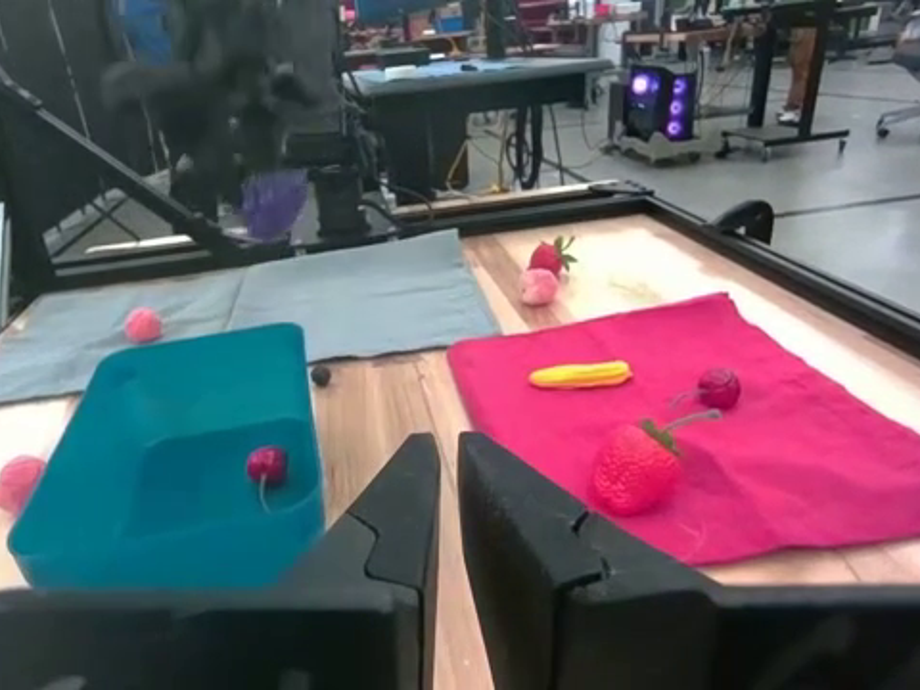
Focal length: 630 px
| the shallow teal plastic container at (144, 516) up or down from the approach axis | down |
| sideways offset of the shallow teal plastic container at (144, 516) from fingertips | 14.6 cm left |
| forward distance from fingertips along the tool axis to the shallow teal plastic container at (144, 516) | 19.5 cm |
